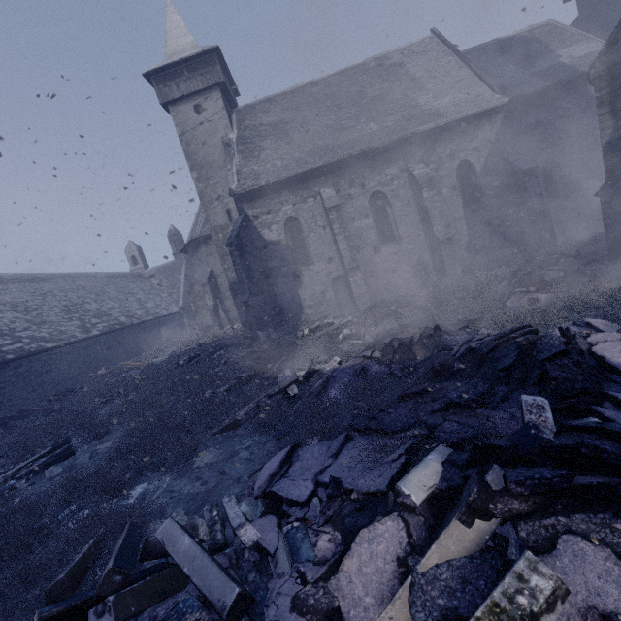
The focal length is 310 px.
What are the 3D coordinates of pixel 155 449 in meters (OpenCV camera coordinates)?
(-2.72, 2.44, 5.45)

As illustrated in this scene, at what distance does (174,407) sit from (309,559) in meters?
6.00

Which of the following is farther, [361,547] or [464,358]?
[464,358]

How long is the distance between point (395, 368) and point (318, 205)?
11.6 m

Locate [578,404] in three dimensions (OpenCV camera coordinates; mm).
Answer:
(2604, 909, 3014)

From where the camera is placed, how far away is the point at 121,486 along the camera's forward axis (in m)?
4.86

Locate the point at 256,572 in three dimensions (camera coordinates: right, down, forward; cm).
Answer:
(-46, 226, 267)

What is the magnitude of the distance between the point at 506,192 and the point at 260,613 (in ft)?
58.1

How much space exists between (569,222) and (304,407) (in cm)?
1736

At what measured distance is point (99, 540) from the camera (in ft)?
11.4

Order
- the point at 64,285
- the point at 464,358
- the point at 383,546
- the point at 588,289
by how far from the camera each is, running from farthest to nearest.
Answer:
the point at 64,285, the point at 588,289, the point at 464,358, the point at 383,546

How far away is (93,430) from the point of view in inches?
307

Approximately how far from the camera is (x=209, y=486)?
429cm

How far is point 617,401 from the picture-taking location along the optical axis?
2766mm

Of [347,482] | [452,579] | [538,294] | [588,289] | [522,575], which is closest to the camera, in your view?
[522,575]

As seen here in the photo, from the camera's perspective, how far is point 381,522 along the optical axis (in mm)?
2254

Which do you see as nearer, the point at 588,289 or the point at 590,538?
the point at 590,538

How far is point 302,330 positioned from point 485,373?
7.56 m

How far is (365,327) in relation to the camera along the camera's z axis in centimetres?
1037

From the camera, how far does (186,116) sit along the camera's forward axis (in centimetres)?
1744

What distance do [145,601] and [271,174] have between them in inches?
614

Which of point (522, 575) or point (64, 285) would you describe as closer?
point (522, 575)

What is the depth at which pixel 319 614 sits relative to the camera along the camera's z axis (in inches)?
83.0
